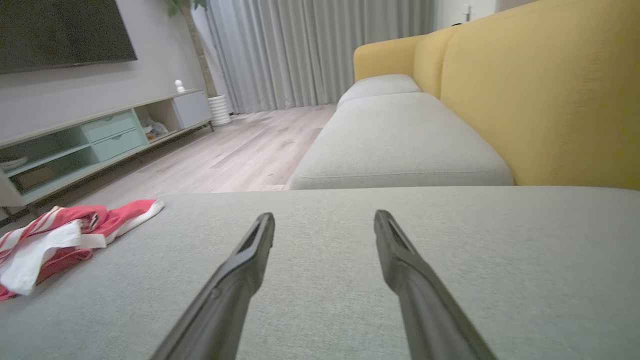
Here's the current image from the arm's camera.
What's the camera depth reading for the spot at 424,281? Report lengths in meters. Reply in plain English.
The camera is 0.08 meters from the spot at 424,281.
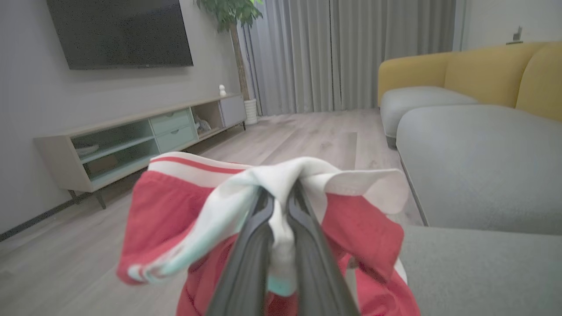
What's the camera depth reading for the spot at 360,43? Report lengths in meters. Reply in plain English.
The camera is 3.08 meters from the spot at 360,43.
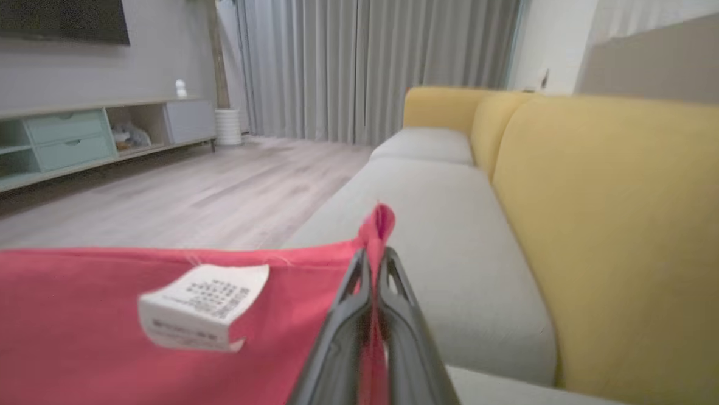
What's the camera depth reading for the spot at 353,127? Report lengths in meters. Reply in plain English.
The camera is 3.71 meters from the spot at 353,127.
